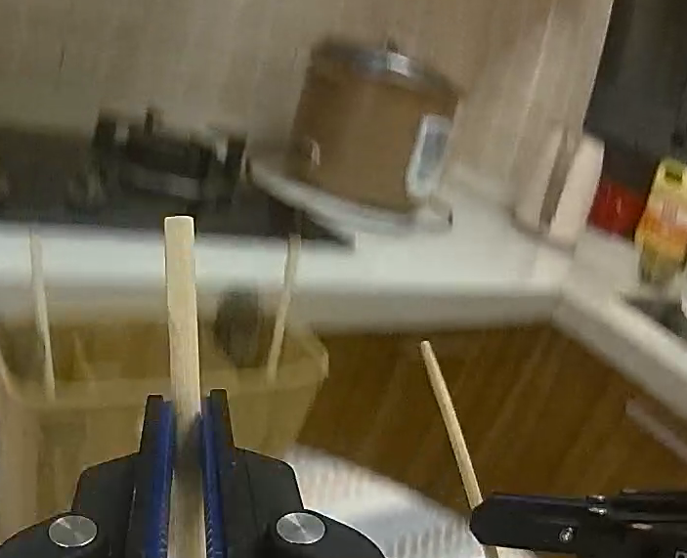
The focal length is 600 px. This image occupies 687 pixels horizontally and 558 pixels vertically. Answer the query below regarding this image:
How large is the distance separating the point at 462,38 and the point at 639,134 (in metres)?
0.534

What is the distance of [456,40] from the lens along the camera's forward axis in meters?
1.367

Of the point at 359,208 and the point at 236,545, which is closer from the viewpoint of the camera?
the point at 236,545

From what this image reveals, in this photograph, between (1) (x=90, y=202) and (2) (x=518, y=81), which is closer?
(1) (x=90, y=202)

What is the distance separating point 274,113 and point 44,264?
810 mm

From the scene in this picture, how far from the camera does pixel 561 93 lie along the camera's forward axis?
1.382m

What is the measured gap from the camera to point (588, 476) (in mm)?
865

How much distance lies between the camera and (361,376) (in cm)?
73.1

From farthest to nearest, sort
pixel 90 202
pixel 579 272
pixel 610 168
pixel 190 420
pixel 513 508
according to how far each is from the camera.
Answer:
pixel 610 168
pixel 579 272
pixel 90 202
pixel 513 508
pixel 190 420

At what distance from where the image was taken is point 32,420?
25.1 cm

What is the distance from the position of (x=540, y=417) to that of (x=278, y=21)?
851 mm

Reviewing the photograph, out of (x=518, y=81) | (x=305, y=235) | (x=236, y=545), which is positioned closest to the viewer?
(x=236, y=545)

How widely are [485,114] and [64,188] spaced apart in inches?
43.25

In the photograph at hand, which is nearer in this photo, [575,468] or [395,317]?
[395,317]

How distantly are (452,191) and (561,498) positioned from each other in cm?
129.8

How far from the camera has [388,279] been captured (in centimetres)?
66.3

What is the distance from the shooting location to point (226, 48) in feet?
3.398

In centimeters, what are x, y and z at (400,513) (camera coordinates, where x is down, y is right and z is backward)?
(19.0, 5.4, -46.8)

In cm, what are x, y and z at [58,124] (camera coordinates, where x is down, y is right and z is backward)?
(-26.5, -47.3, -90.8)

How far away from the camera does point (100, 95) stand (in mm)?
932

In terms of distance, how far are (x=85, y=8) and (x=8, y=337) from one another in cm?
77.5

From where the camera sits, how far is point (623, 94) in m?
1.482

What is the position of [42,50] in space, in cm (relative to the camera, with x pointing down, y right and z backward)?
(-37.9, -47.3, -83.7)
